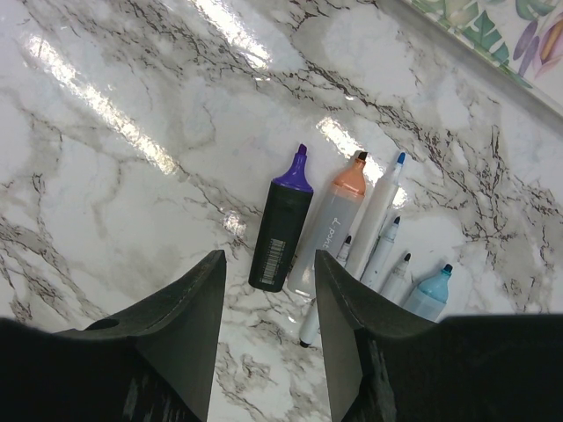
[INFO] the spot at 354,214 depth (from camera): 22 cm
[INFO] the spot at 421,76 depth from viewpoint: 21 cm
[INFO] viewer distance to the spot at 30,20: 20 cm
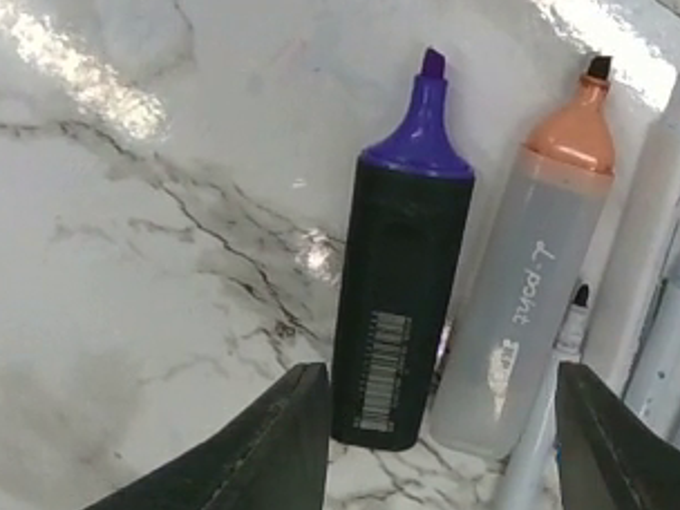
[INFO] the spot at 162,3 depth (from camera): 21 cm
[INFO] the spot at 567,99 depth from viewpoint: 21 cm
[INFO] viewer distance to the spot at 367,155: 20 cm
